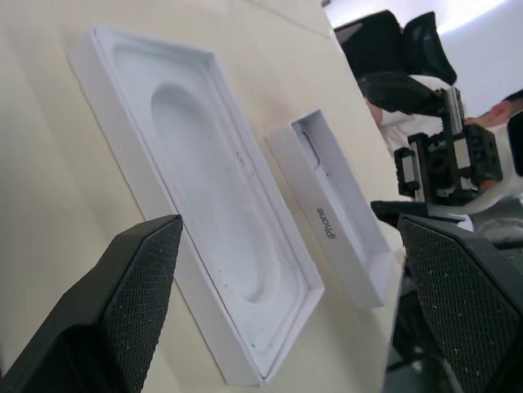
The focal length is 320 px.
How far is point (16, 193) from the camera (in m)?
0.11
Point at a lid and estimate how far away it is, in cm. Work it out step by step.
Location: (339, 237)
Edge pixels: (292, 123), (384, 299)
Apparent size = √((384 - 292)² + (299 - 123)²) = 199 px
Actual size ≈ 19.4 cm
Distance from the camera = focal length · actual size / apparent size = 320 · 19.4 / 199 = 31.2 cm
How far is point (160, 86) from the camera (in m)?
0.19
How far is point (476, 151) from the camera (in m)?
0.21
